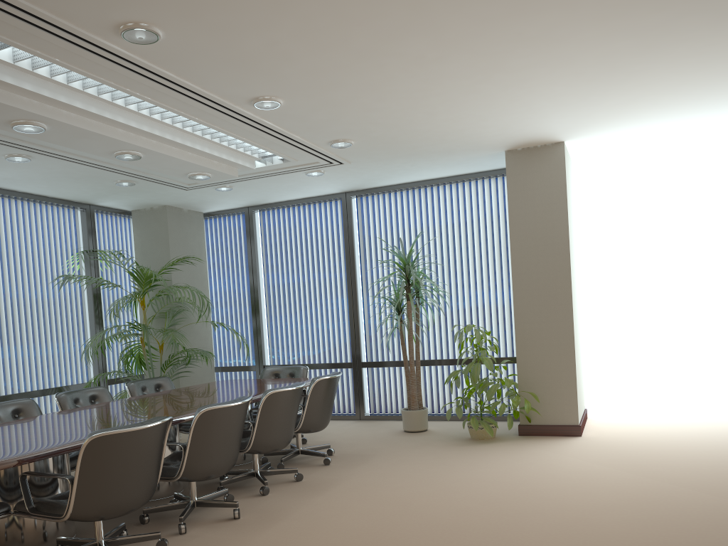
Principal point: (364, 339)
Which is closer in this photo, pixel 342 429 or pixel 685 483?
pixel 685 483

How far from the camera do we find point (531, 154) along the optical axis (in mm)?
6536

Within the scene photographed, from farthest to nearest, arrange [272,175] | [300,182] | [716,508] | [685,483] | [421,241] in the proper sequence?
[421,241] → [300,182] → [272,175] → [685,483] → [716,508]

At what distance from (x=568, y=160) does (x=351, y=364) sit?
3.68m

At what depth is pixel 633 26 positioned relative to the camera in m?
3.81

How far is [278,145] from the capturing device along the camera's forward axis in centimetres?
588

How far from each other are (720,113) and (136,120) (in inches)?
202

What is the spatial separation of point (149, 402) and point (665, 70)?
16.1 ft

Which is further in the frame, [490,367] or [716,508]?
[490,367]

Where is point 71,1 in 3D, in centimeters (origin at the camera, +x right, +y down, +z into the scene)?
(-145, -168, 311)

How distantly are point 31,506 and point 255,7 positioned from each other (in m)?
3.06

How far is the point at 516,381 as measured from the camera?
770 cm

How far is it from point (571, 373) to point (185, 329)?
200 inches

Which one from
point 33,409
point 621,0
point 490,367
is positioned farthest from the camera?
point 490,367

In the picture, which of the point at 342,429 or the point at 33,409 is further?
the point at 342,429

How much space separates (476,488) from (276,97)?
3.32m

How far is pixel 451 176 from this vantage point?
7.73 meters

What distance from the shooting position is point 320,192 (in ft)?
26.9

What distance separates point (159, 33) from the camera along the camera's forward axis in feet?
11.4

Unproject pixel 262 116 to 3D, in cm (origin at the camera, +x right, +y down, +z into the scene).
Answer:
(-81, -179, 504)

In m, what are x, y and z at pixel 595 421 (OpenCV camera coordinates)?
(2.68, 0.95, 7.25)

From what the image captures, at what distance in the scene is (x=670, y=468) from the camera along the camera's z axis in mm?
5072

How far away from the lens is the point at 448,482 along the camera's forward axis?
201 inches
